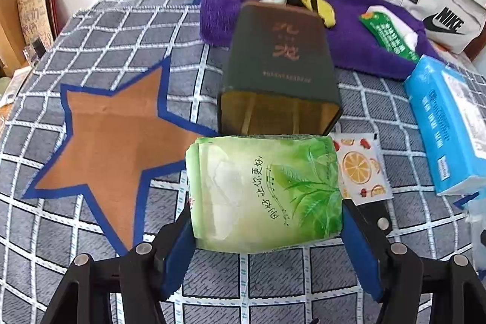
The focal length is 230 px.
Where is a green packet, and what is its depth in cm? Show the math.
Location: (260, 194)
Opposite edges: (260, 137), (269, 250)
Span in pixels = √((269 − 260)² + (250 − 137)²) = 113 px
Physical span ≈ 5.3 cm
Depth = focal length × physical span ÷ span in pixels = 230 × 5.3 ÷ 113 = 10.8 cm
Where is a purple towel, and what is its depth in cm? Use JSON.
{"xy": [354, 49], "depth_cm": 23.1}
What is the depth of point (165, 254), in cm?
7.1
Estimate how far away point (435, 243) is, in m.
0.17
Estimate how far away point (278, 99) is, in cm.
13.7
